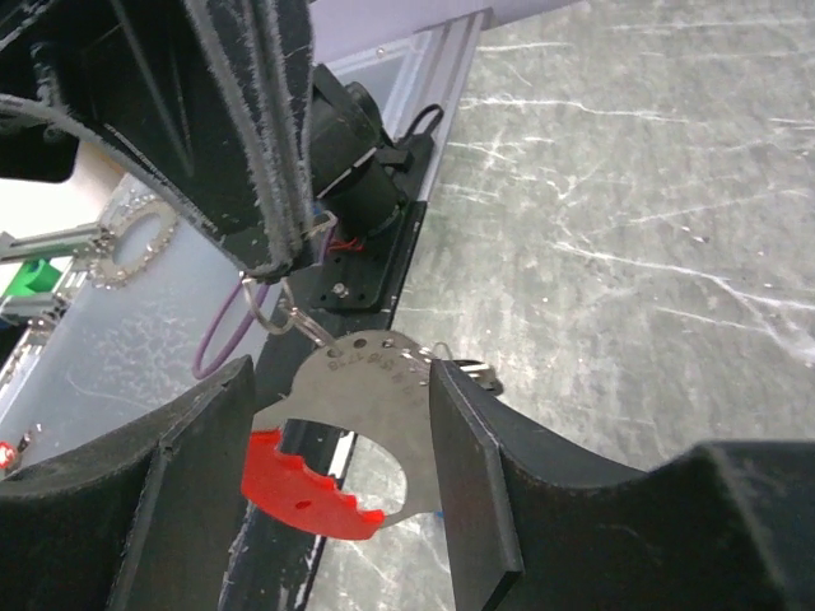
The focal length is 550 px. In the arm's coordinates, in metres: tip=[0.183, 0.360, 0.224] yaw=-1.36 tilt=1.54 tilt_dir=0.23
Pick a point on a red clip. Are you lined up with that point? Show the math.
Red clip: pixel (296, 495)
Going straight down, the gripper lands at: (401, 427)
Offset right in the picture: about -0.053 m
Offset up in the picture: about -0.007 m
Picture right, in the arm's axes = (cos(yaw), sin(yaw)) = (cos(-1.36), sin(-1.36)) = (0.209, -0.978)
Picture up, in the arm's axes = (-sin(yaw), cos(yaw)) = (0.978, 0.209)
Move = offset right * picture right + offset up * picture up = -0.053 * (0.209, -0.978) + (-0.007) * (0.978, 0.209) = (-0.018, 0.050) m
New position = tip + move = (0.183, 0.360) + (-0.018, 0.050) = (0.165, 0.410) m
Distance to move = sqrt((-0.018)^2 + 0.050^2) = 0.053 m
Lined up (within 0.02 m)? 0.053 >= 0.02, so no
